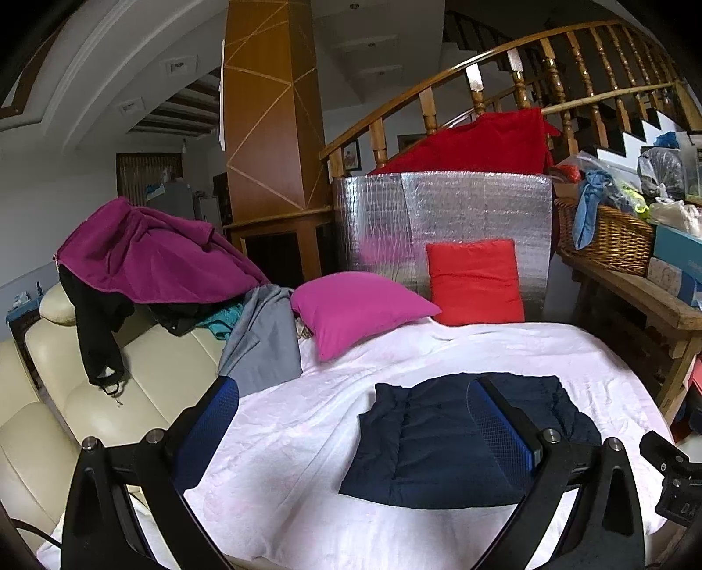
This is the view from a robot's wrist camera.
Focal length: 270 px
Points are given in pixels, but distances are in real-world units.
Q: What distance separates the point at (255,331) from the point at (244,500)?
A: ~52.5 centimeters.
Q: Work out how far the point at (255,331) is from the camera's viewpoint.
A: ~80.0 centimeters.
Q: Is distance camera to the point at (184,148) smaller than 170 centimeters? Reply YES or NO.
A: NO.
